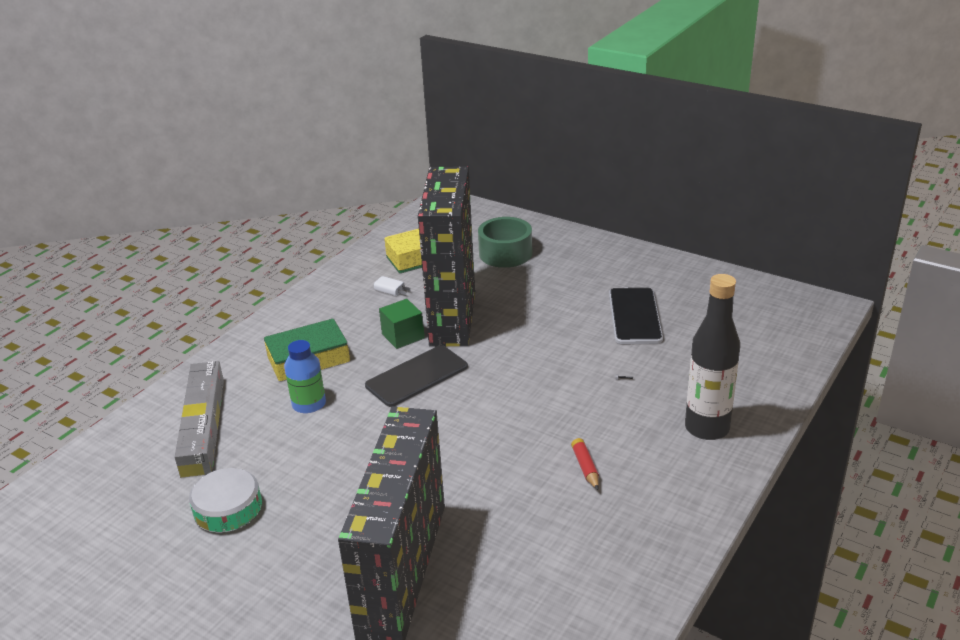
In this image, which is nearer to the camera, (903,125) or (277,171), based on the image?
(903,125)

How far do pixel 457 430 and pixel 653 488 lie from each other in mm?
278

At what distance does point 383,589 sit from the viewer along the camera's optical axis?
1.044m

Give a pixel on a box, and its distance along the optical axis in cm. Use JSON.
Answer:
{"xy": [199, 420], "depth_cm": 136.5}

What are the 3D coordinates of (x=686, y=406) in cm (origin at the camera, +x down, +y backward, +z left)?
(11.6, -135.7, -27.6)

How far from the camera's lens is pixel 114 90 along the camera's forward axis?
11.569ft

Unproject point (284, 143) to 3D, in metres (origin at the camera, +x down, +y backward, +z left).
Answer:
(-0.651, -3.742, 0.721)

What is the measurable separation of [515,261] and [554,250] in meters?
0.085

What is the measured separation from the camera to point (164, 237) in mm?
3787

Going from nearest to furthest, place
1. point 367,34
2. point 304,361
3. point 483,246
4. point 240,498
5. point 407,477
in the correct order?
1. point 407,477
2. point 240,498
3. point 304,361
4. point 483,246
5. point 367,34

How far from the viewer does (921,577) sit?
7.586 feet

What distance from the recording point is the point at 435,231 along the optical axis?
4.699 feet

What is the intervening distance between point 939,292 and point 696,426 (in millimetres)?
1421

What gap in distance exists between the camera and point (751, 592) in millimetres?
2075

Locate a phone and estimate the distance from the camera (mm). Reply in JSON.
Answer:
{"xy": [635, 316], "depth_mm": 1577}

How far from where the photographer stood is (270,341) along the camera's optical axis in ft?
4.957

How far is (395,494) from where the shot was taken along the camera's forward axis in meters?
1.062

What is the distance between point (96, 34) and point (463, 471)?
271.1 centimetres

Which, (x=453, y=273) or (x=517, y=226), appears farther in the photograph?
(x=517, y=226)
